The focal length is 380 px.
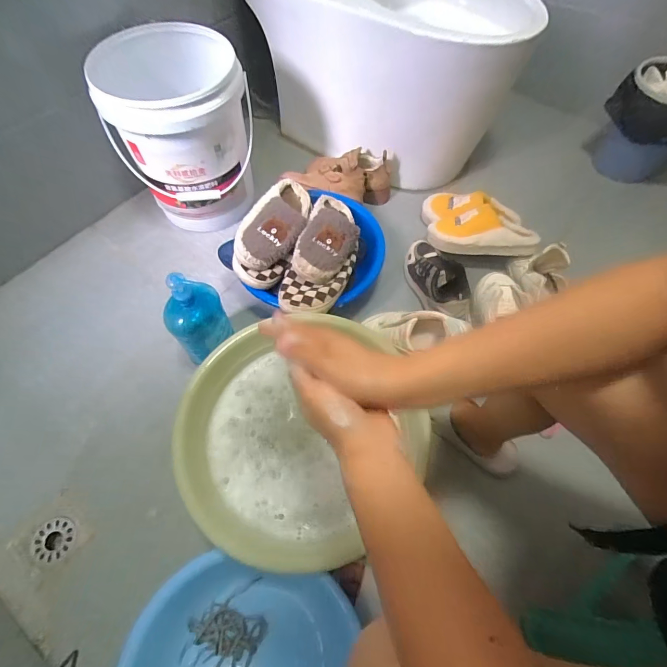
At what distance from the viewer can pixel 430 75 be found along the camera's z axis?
2.679 feet

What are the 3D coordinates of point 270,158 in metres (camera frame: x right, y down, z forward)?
(-0.184, -0.509, 1.095)

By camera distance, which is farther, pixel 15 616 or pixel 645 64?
pixel 645 64

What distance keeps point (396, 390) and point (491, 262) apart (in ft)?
2.360

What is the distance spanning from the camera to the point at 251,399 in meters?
0.682

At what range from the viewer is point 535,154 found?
43.30 inches

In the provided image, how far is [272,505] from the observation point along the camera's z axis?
622 mm

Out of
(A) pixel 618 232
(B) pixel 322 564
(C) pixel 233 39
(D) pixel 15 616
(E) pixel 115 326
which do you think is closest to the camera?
(B) pixel 322 564

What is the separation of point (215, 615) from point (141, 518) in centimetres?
21.4

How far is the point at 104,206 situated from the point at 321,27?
68.3 cm

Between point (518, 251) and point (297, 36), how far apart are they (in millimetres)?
679

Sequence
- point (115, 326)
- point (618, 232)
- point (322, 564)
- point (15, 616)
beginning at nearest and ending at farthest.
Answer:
point (322, 564) → point (15, 616) → point (115, 326) → point (618, 232)

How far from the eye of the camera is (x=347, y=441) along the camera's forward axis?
0.920 ft

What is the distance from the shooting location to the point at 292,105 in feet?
3.315

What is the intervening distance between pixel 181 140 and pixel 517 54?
696 mm

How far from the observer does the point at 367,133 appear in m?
1.045

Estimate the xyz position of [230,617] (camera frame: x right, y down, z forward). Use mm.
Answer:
(-165, 453, 601)

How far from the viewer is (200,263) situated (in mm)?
959

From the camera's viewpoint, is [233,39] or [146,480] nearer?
[146,480]

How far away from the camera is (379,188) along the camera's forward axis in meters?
0.977

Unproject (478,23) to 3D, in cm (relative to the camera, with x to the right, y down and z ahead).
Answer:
(34.6, -74.0, 90.0)

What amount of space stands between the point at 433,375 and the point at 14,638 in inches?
30.15

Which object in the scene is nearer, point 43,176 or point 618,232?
point 43,176
